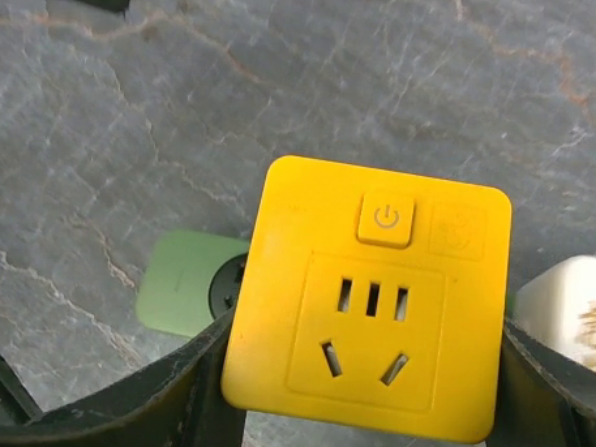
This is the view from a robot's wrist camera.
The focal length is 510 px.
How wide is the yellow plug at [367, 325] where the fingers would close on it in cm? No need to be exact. 6 cm
